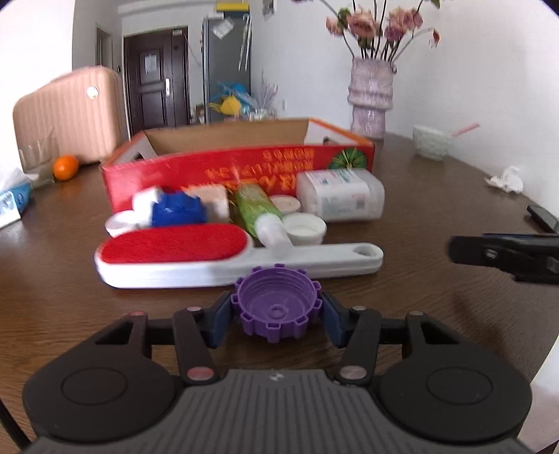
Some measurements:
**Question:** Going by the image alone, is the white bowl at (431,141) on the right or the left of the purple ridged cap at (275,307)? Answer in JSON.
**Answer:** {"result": "right"}

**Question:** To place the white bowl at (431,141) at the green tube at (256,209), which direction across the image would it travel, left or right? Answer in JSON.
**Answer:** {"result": "left"}

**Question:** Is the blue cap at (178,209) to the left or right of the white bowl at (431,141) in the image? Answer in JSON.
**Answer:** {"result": "left"}

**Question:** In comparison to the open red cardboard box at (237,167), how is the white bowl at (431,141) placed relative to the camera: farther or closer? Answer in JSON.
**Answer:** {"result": "farther"}

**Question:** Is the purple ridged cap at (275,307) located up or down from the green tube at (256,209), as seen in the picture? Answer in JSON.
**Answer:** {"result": "down"}

